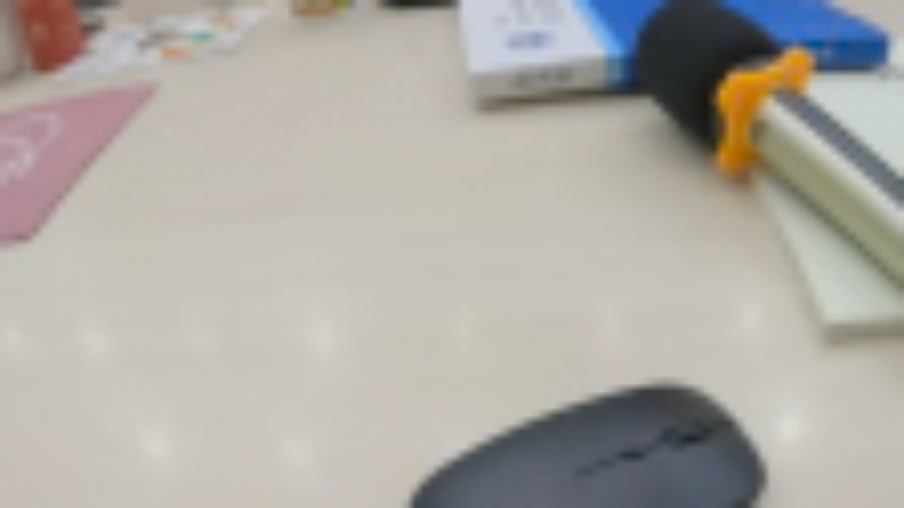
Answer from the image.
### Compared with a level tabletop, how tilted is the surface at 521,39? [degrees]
2

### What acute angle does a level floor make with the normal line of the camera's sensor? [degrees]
38

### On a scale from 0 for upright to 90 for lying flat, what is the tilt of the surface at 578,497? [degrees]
83

